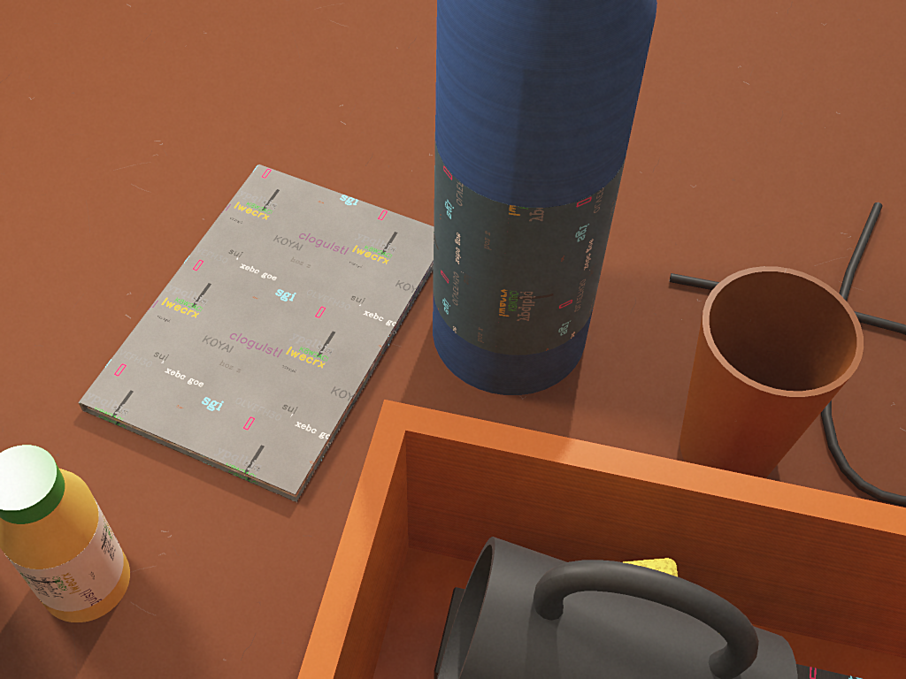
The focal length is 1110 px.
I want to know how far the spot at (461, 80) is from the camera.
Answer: About 442 millimetres.
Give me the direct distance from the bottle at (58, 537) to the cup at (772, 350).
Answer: About 350 millimetres.
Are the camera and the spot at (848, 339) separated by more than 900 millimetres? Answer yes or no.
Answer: No.
